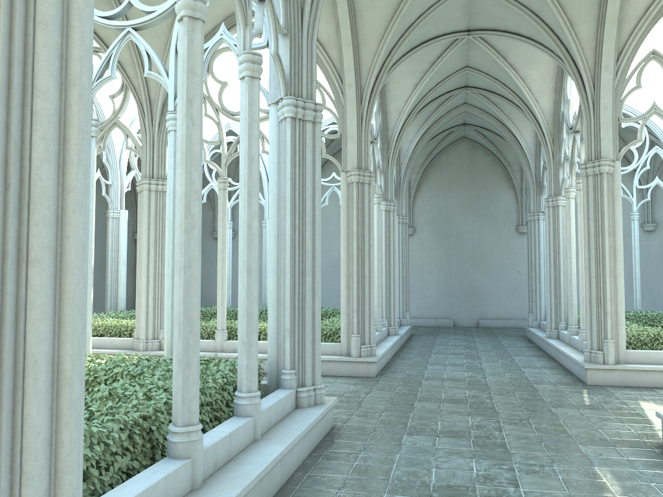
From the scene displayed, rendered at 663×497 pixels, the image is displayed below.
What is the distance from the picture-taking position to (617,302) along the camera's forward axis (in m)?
10.5

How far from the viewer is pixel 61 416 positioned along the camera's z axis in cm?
250

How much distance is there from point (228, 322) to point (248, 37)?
8503mm

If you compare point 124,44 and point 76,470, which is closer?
point 76,470

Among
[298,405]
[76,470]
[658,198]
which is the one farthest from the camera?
[658,198]

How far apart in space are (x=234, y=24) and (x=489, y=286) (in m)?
15.1

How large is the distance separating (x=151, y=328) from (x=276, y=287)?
6.30 m

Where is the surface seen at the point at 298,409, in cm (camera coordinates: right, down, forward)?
(-38, 187, 668)

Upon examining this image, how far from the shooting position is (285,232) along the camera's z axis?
22.5ft

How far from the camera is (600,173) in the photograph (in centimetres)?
1049

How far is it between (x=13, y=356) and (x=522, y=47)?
14.1 meters

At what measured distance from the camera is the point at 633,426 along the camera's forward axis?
23.9 ft

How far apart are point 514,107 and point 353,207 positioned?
755 cm

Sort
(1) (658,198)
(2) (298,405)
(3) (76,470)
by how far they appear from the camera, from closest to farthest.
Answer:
(3) (76,470) < (2) (298,405) < (1) (658,198)

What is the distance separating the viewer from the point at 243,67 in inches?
218

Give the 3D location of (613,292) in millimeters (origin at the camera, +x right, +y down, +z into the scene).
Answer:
(5109, 792, 10403)

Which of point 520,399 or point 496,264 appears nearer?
point 520,399

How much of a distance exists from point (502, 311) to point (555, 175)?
29.9 feet

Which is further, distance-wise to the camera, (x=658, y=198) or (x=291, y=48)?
(x=658, y=198)

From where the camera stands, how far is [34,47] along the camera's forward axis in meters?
2.51

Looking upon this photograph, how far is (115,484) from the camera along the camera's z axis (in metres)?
3.89

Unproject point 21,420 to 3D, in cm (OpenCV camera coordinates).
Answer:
(-130, 72, 241)

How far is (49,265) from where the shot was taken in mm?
2494
